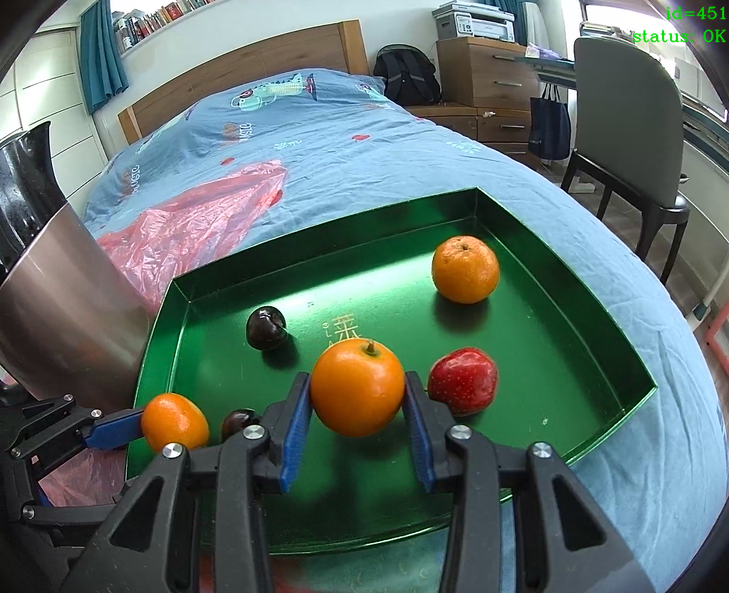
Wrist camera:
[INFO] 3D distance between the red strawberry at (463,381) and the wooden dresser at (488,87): 1610 millimetres
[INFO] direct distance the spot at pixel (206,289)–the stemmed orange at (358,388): 203 millimetres
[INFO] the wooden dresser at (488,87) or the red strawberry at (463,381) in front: The red strawberry
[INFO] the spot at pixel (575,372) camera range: 127 millimetres
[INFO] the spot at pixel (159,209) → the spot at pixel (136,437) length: 495 millimetres
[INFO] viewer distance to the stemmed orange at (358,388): 98 millimetres
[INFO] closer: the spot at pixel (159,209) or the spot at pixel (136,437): The spot at pixel (136,437)
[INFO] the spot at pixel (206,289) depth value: 237 millimetres
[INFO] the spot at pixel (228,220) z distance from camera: 296 millimetres
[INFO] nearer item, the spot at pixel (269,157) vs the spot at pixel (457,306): The spot at pixel (457,306)
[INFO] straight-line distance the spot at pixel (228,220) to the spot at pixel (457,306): 268 millimetres
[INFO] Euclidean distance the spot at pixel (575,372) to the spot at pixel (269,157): 640 millimetres
